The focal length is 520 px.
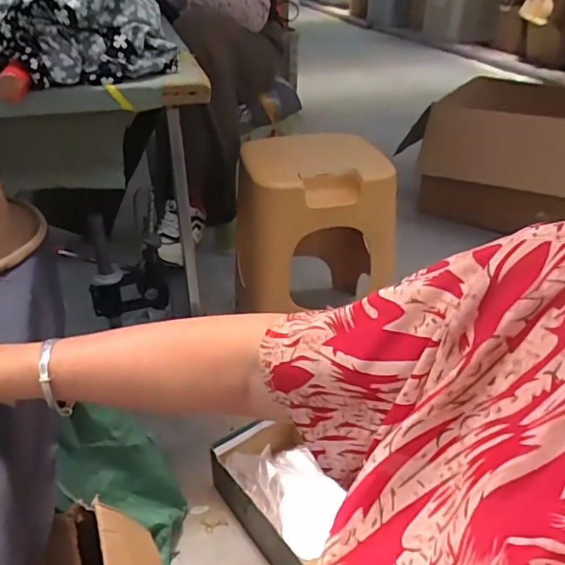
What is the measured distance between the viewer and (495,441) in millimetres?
201

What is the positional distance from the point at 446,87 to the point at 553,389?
2724 mm

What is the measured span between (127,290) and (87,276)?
8.9 centimetres

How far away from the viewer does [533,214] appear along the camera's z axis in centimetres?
153.1

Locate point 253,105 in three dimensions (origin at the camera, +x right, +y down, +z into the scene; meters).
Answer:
(-0.075, -0.456, 1.332)

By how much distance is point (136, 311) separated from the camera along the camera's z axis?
1.120 meters

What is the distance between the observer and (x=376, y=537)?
0.234 meters

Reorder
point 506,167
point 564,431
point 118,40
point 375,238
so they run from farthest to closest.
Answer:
point 506,167 > point 375,238 > point 118,40 > point 564,431

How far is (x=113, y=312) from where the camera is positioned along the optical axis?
1.101 metres

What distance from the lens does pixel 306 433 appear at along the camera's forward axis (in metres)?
0.340

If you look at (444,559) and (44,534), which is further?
(44,534)

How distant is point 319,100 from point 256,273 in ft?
5.717

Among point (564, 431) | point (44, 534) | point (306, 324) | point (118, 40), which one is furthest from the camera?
point (118, 40)

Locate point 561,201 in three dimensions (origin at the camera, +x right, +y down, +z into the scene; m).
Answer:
(0.786, -0.229, 1.494)

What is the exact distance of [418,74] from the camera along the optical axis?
8.416 ft

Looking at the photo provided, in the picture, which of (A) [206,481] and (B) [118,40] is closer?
(B) [118,40]

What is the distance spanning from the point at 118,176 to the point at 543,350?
771mm

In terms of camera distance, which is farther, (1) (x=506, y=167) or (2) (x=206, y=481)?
(1) (x=506, y=167)

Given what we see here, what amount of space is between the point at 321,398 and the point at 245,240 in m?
0.970

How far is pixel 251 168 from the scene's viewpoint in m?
1.024

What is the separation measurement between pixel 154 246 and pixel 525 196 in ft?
3.349

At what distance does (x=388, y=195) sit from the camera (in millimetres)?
983

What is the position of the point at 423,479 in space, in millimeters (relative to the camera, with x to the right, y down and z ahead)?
(60, 85, 224)
